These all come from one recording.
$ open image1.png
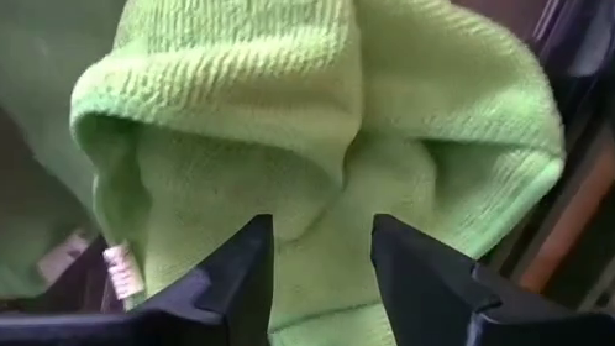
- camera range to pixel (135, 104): 0.10 m
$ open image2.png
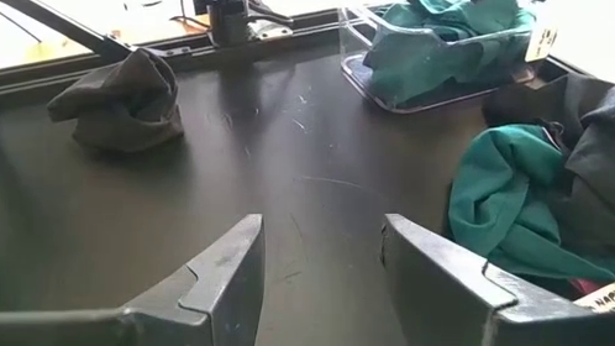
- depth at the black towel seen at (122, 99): 0.38 m
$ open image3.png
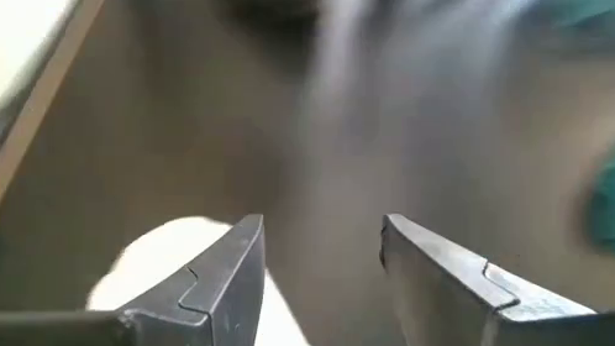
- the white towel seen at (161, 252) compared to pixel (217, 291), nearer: Pixel (217, 291)
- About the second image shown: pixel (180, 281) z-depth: 0.07 m
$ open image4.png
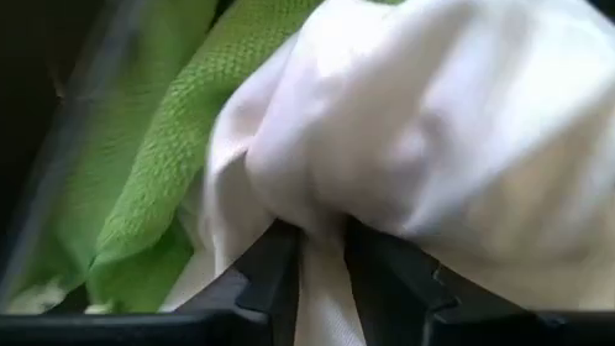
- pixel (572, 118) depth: 0.09 m
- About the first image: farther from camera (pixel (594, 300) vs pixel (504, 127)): Pixel (594, 300)
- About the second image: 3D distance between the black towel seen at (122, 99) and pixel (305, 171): 0.19 m
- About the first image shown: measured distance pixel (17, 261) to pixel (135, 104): 0.13 m
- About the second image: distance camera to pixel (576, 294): 0.29 m
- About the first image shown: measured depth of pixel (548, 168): 0.14 m
